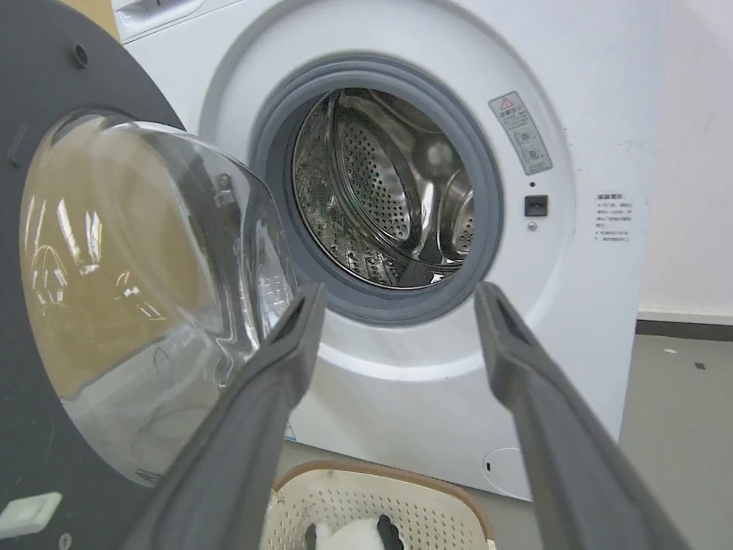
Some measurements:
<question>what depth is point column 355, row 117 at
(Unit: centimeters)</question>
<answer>roughly 81.5 centimeters</answer>
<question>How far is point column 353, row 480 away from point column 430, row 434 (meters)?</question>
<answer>roughly 0.131 meters</answer>
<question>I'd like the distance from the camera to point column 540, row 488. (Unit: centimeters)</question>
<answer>roughly 6.6 centimeters</answer>
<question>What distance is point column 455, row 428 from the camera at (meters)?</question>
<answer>roughly 0.536 meters</answer>
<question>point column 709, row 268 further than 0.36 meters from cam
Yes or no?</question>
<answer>yes</answer>
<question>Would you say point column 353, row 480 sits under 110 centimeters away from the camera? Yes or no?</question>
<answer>yes</answer>
